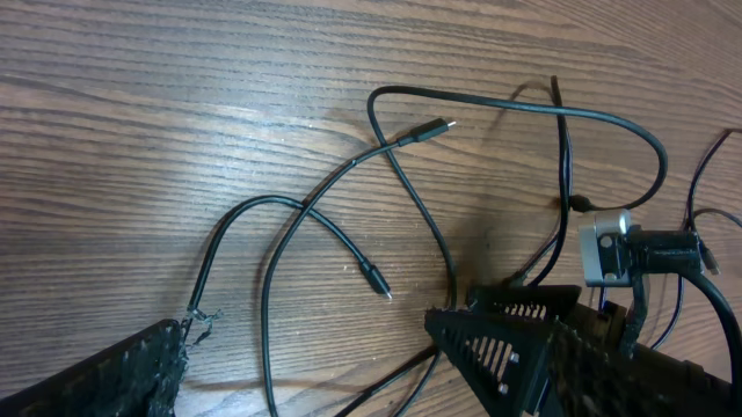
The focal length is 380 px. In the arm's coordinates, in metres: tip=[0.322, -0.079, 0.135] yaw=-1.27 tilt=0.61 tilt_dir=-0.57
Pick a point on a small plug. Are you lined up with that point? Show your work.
Small plug: pixel (372, 273)
Where the gripper would land if lowered vertically: (255, 247)
Gap right in the image ≈ 0.077 m
Gap up in the image ≈ -0.023 m
Image right, in the arm's axes = (cos(yaw), sin(yaw)) = (cos(-1.27), sin(-1.27)) = (0.296, -0.955)
Image up, in the arm's axes = (-sin(yaw), cos(yaw)) = (0.955, 0.296)
Move = gap right × image right + gap up × image up = 0.077 × (0.296, -0.955) + (-0.023) × (0.955, 0.296) = (0.001, -0.080) m
Target = tip + move = (0.322, -0.079) + (0.001, -0.080) = (0.323, -0.159) m
Length of the move = √(0.001² + (-0.080)²) = 0.080 m
Lined up (within 0.02 m)? 0.080 ≥ 0.02, so no
